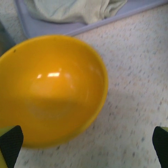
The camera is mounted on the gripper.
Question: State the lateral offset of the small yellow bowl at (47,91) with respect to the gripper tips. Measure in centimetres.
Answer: 4.8 cm left

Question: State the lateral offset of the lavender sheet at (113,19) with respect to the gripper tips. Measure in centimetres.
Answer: 4.2 cm right

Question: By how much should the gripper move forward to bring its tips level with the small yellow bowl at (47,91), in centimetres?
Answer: 7.4 cm

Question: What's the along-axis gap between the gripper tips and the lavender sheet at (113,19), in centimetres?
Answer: 18.3 cm

